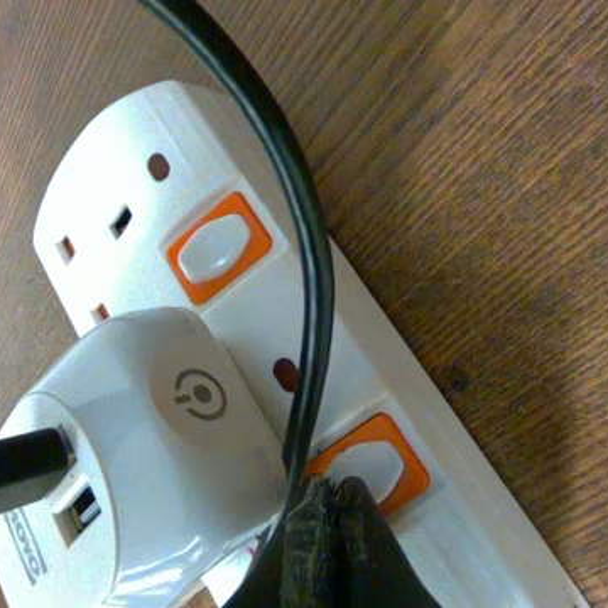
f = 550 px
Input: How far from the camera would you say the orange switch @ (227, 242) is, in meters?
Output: About 0.112 meters.
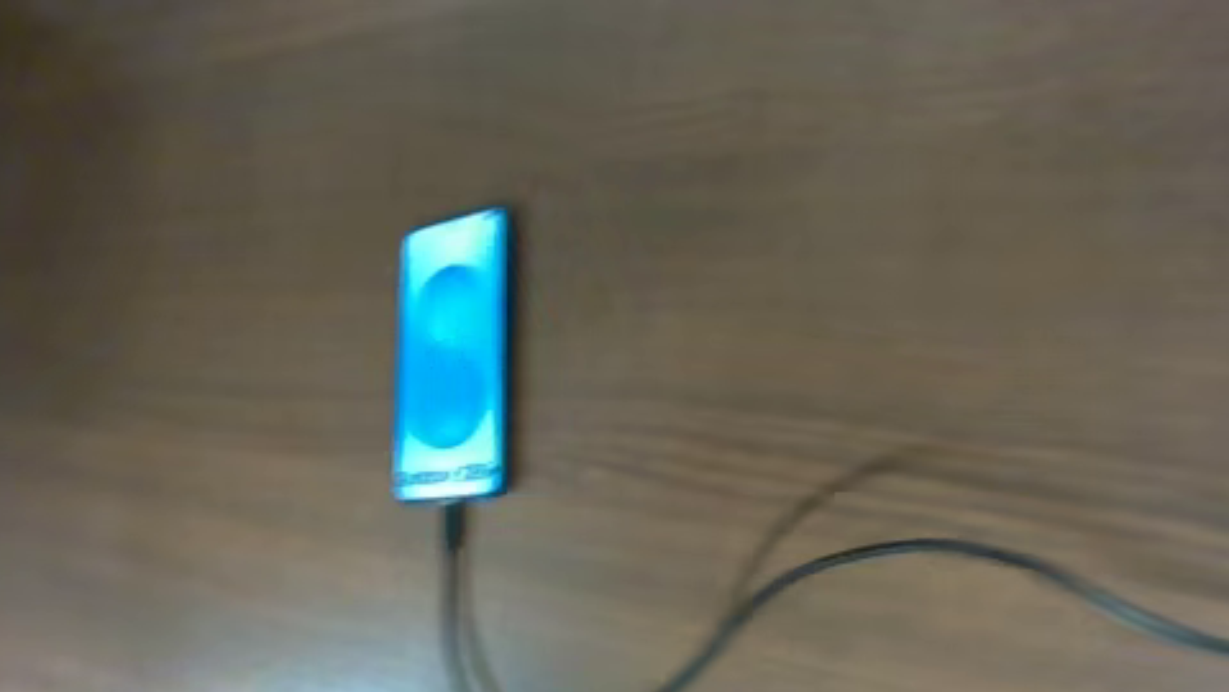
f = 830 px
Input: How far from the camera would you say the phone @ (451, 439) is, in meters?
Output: About 0.449 meters.
